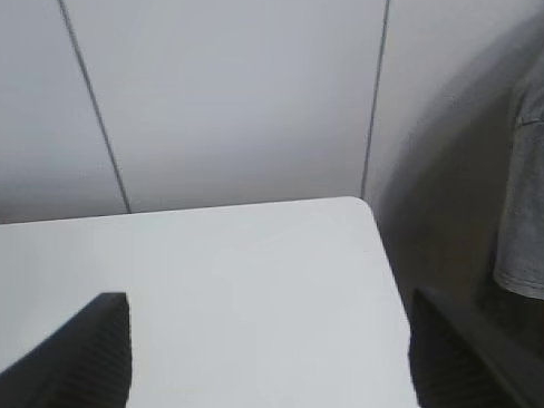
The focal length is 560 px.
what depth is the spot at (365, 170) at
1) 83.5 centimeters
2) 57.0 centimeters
1
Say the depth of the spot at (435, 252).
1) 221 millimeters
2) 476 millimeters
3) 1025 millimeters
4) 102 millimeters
3
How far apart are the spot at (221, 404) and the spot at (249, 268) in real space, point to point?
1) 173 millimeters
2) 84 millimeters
1
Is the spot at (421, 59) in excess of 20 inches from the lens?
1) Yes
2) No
1
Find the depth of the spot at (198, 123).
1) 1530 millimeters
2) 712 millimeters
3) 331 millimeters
2
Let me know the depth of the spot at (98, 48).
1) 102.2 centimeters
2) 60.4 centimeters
2
